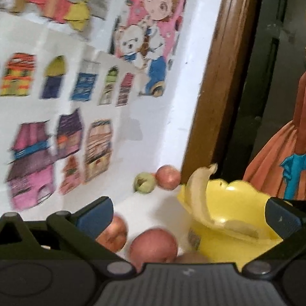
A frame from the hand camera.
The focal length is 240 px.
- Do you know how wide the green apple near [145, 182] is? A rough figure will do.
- About 6 centimetres across.
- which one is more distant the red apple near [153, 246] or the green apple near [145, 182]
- The green apple is further.
